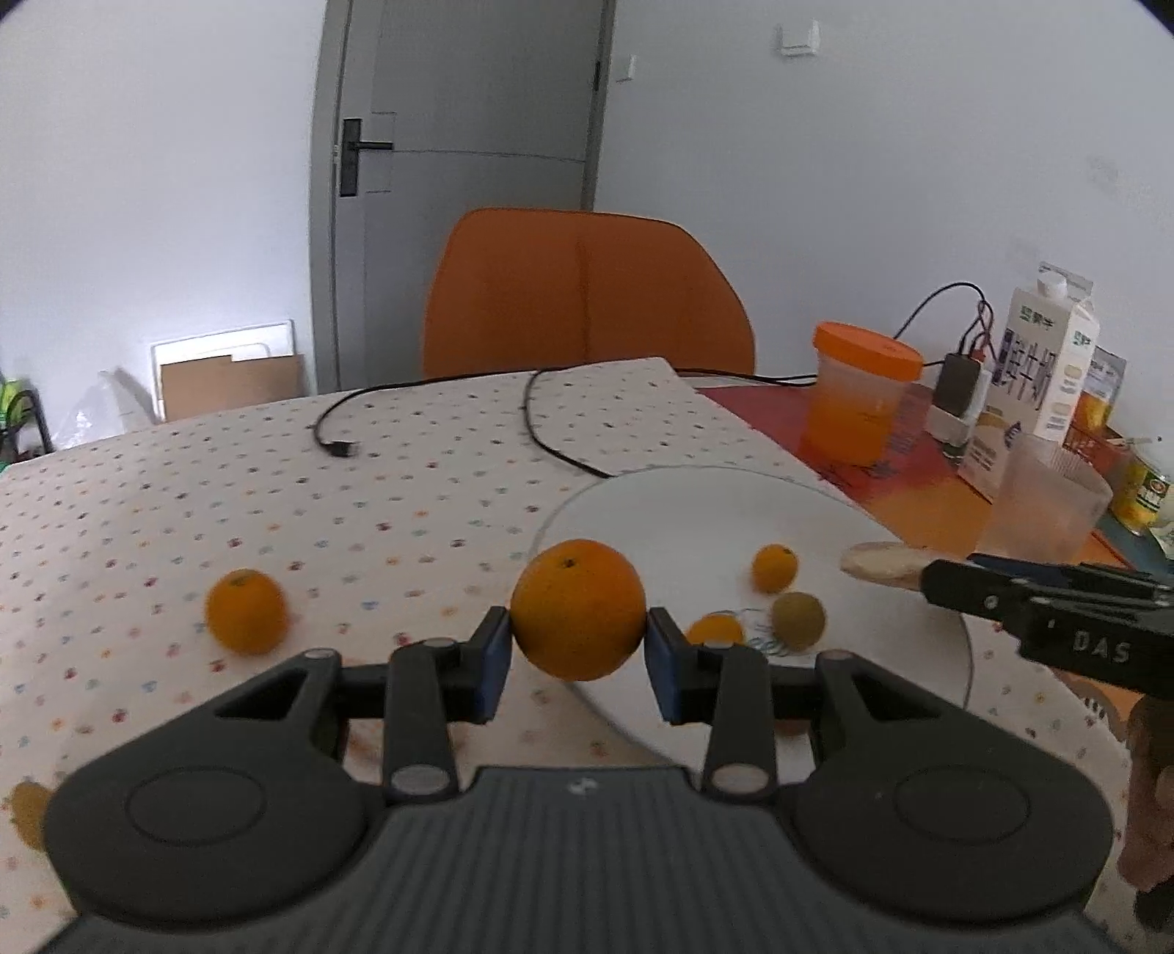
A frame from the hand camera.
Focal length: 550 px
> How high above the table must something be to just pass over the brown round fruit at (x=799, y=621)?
3 centimetres
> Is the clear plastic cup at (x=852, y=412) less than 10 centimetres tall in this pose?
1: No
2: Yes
2
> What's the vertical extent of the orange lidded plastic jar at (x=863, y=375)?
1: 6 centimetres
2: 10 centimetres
2
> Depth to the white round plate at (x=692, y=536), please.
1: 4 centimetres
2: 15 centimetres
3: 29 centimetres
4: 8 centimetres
3
